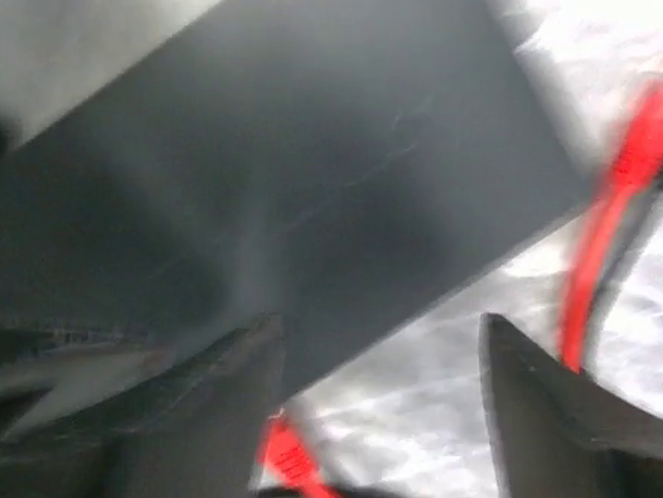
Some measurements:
Looking at this photo, would you say point <621, 458> is nearer to the camera than point <47, 251>?

Yes.

Please verify whether the lens is less than 440 mm from point <327, 400>.

Yes.

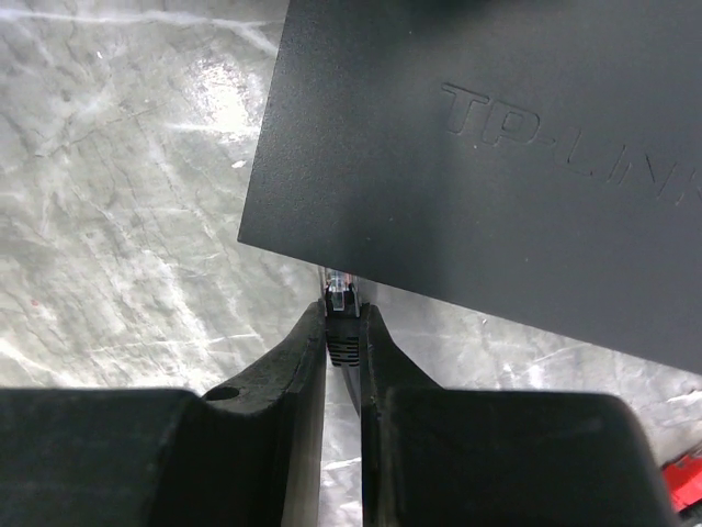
Looking at this photo, would you say point <524, 190> is nearer to the camera than point <190, 219>?

Yes.

Please verify whether the lens is less than 90 mm from point <170, 133>.

No.

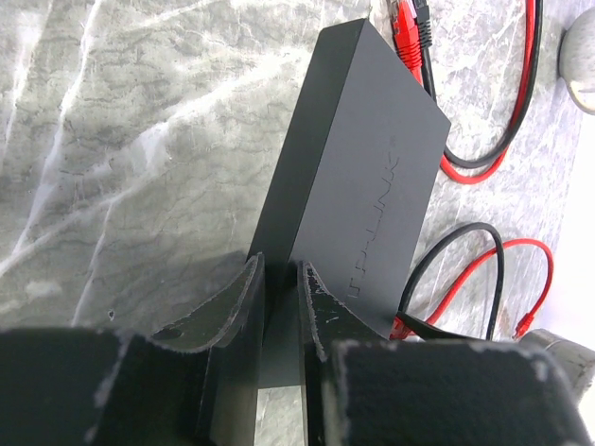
Looking at this photo, would you say point <252, 30> is nearer to the camera than point <135, 111>?

No.

Please verify whether the lens is less than 65 mm from point <333, 112>.

No.

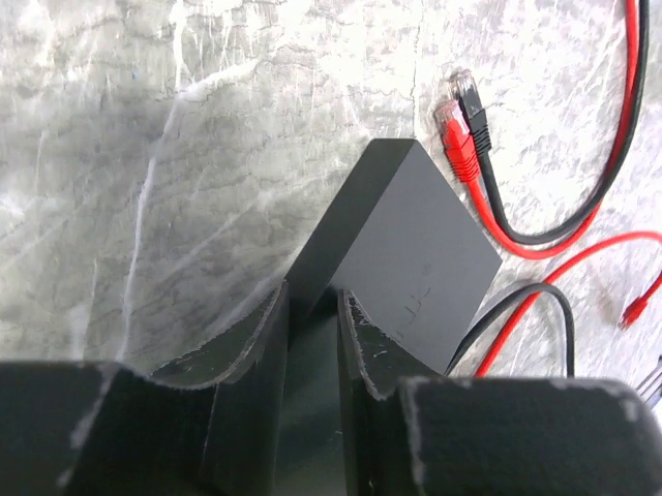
Looking at this photo, would you say point <598, 181> is nearer to the camera than point <415, 300>?

No.

Please verify whether the lens is less than 70 mm from point <318, 127>.

No.

